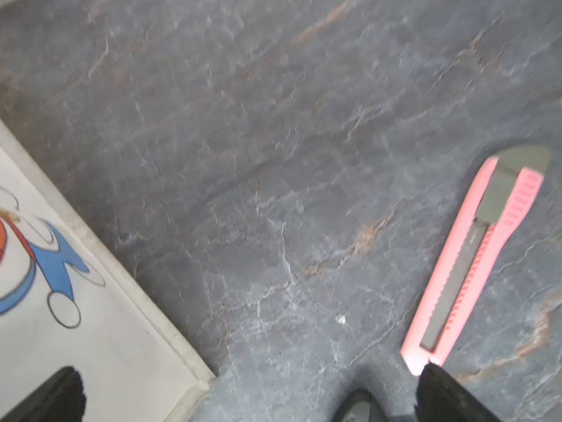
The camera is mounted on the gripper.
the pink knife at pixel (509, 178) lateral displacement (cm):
17 right
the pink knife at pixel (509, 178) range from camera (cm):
22
